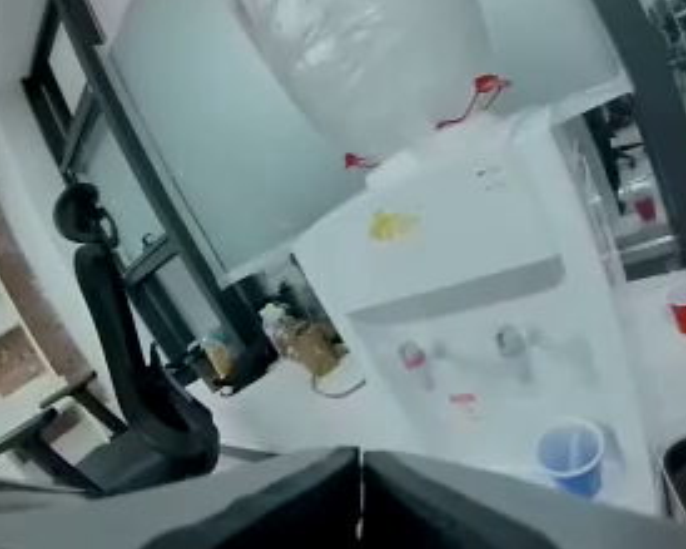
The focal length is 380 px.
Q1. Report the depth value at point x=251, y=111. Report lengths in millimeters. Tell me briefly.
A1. Relative to the camera, point x=251, y=111 sits at a depth of 1189 millimeters.

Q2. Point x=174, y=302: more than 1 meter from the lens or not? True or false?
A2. true

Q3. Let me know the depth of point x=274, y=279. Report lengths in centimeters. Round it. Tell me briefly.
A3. Relative to the camera, point x=274, y=279 sits at a depth of 175 centimeters.

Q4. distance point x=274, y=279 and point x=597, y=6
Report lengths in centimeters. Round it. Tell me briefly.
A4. Straight-line distance, point x=274, y=279 to point x=597, y=6: 154 centimeters.

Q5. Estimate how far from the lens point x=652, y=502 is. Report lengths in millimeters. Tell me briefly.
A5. The z-distance from the camera to point x=652, y=502 is 327 millimeters.

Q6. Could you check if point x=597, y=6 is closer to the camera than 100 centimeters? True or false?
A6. true

